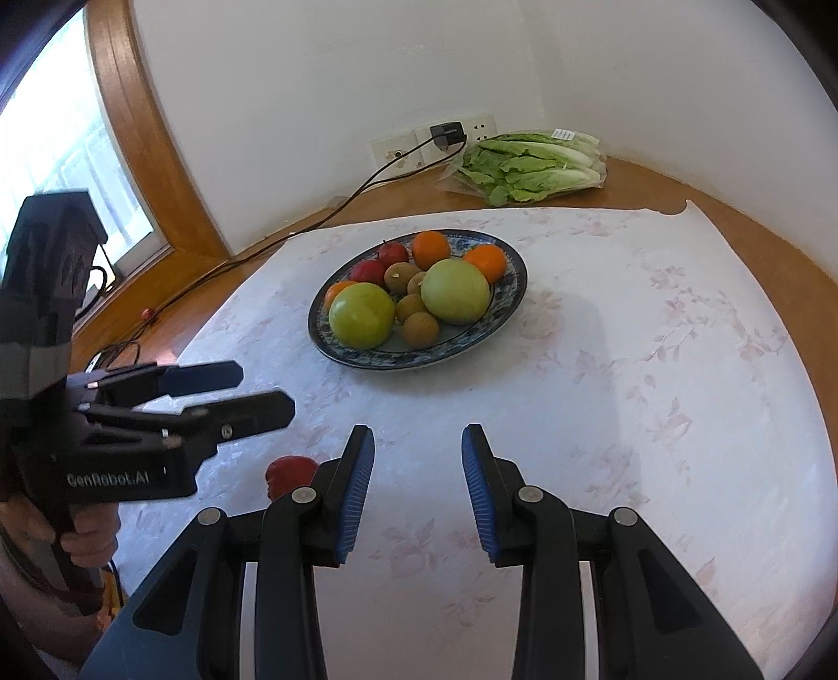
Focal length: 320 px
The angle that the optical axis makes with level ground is 42 degrees.
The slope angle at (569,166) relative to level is 34 degrees.
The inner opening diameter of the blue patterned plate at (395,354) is 0.162 m.
